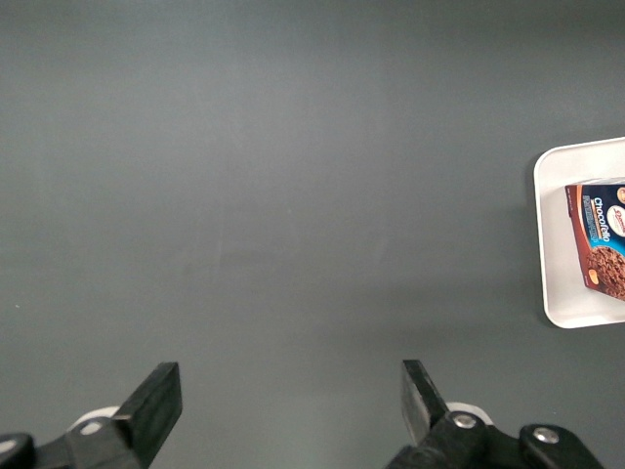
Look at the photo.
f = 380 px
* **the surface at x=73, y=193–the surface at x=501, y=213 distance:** 55.9 cm
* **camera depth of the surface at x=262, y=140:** 47.4 cm
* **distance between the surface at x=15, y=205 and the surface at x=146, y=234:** 18.3 cm
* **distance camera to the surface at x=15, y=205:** 50.4 cm
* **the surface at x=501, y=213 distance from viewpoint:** 48.6 cm
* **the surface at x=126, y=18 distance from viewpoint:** 46.8 cm
